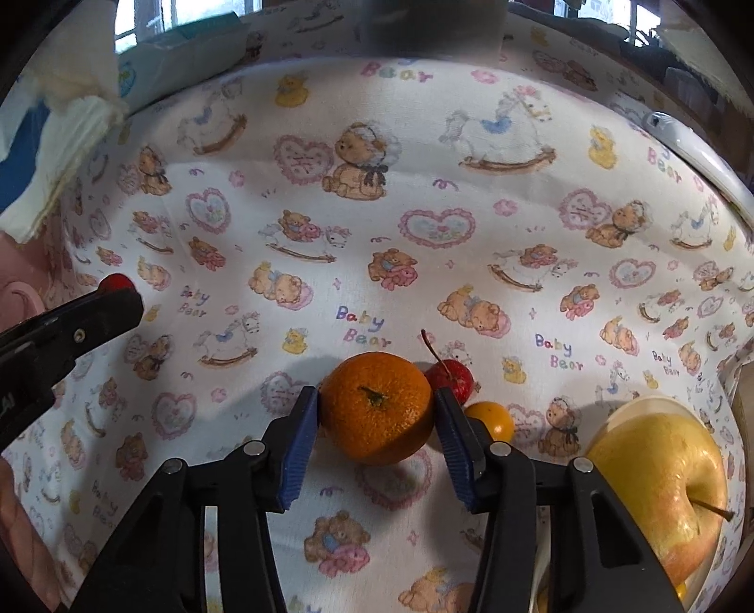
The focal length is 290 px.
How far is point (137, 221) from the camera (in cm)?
15.2
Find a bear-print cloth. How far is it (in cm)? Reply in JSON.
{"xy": [579, 296], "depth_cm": 16.2}
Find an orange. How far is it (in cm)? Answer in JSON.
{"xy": [375, 401], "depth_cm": 10.6}
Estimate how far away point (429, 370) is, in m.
0.14
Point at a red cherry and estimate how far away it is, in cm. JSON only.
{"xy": [448, 373], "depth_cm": 13.7}
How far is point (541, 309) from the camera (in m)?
0.17
